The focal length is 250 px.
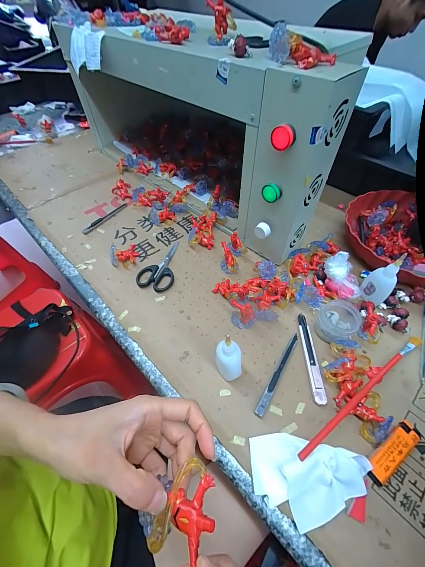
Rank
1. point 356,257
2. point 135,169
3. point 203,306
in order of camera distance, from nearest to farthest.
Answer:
point 203,306, point 356,257, point 135,169

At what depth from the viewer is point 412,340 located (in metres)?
0.373

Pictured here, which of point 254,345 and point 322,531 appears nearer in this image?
point 322,531

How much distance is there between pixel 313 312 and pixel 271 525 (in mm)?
274

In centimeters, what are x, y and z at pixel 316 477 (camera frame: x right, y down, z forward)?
(11.2, 20.9, 26.5)

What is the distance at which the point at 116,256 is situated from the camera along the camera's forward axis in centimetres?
46.6

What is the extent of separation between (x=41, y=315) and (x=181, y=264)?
16.08 inches

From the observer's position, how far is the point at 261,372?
34.3 centimetres

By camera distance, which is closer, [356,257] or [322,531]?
[322,531]

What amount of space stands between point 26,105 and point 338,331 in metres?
1.479

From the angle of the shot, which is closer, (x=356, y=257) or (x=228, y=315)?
(x=228, y=315)

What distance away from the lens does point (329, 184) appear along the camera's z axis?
62.7cm

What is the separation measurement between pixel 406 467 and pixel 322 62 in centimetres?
47.3

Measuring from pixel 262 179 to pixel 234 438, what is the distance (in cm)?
35.9

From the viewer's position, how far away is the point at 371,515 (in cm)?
25.2

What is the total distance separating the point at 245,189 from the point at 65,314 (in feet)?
1.820

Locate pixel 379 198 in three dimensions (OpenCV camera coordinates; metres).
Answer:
(0.366, -0.185, 0.537)

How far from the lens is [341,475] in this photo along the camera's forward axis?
0.870 feet

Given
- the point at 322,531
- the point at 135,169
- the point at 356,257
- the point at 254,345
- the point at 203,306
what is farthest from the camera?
the point at 135,169

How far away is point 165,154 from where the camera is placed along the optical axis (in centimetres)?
69.0

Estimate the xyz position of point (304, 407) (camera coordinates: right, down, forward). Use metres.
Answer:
(0.119, 0.160, 0.317)

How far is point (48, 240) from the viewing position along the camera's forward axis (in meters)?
0.530

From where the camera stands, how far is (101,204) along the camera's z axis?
594mm
